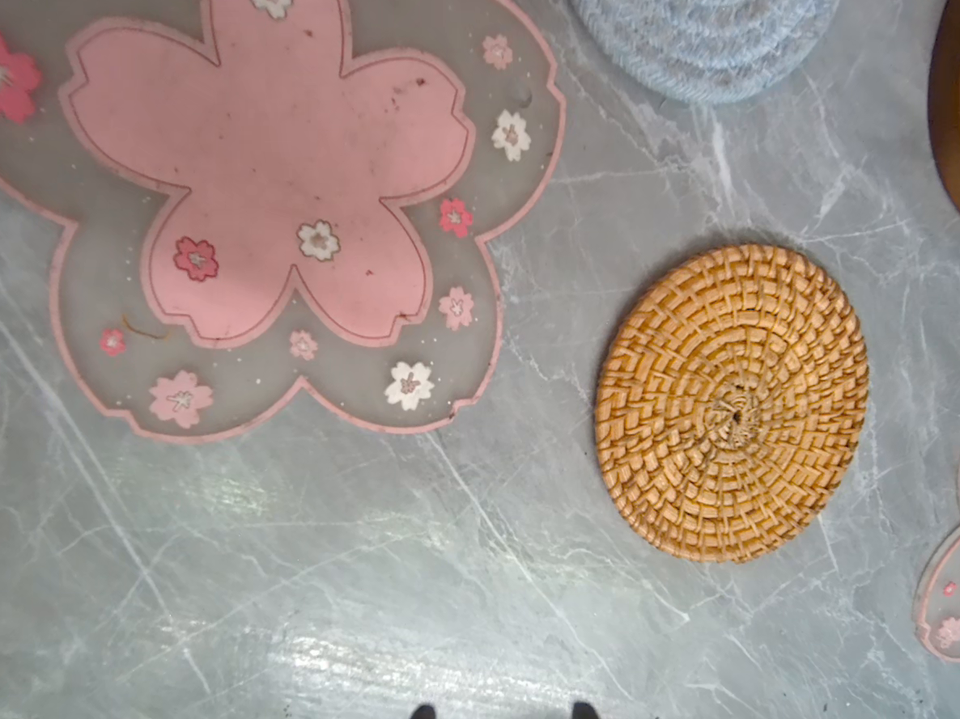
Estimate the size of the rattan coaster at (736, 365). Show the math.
True span ≈ 10.6 cm
Edge pixels: (705, 561), (758, 245)
Apparent span = √((758 − 705)² + (561 − 245)²) = 320 px
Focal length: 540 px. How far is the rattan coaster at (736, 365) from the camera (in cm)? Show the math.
Depth = focal length × true span / apparent span = 540 × 10.6 / 320 = 17.9 cm
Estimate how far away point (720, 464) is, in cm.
19.4
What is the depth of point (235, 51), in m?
0.14
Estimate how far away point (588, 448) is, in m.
0.19
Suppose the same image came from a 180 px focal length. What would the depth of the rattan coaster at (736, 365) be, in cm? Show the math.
Depth = focal length × true span / apparent span = 180 × 10.6 / 320 = 6.0 cm
